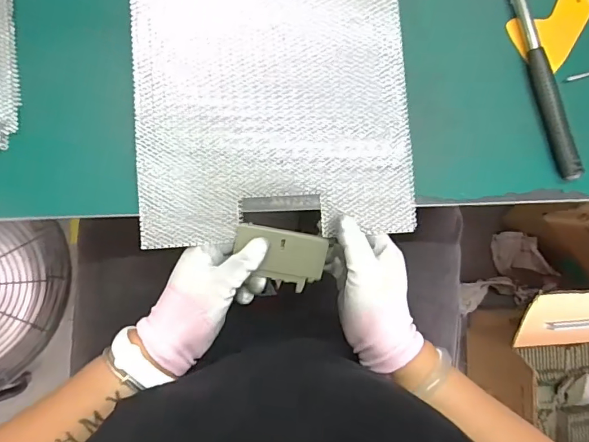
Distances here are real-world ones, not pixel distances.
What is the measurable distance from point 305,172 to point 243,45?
0.128 meters

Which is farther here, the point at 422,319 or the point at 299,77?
the point at 422,319

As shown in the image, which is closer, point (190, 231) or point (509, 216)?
point (190, 231)

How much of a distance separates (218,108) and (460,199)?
247mm

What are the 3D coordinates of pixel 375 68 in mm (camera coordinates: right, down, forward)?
(77, -145, 421)

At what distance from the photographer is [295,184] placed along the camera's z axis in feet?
1.363

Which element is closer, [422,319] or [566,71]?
[566,71]

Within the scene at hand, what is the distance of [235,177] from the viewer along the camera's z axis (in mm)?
407

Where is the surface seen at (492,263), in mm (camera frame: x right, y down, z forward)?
(522, 110, 1182)

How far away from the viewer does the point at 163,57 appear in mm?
393

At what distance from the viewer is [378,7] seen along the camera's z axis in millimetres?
424

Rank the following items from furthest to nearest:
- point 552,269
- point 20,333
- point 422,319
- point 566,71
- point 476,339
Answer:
1. point 552,269
2. point 476,339
3. point 20,333
4. point 422,319
5. point 566,71

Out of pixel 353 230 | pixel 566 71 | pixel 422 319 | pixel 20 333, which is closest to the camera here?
pixel 353 230

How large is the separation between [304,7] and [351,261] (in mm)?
240

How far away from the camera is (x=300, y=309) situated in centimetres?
56.2

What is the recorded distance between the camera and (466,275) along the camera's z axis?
3.878 ft

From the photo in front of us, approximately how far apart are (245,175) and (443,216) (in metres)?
0.331

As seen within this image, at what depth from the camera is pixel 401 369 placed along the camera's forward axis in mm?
401

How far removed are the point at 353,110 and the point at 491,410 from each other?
0.292m

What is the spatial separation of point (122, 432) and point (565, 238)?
1.102 m

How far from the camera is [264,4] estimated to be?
412 millimetres

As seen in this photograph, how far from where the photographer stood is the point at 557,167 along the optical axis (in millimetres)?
435

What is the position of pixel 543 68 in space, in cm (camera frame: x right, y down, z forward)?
(24.5, -15.0, 43.3)
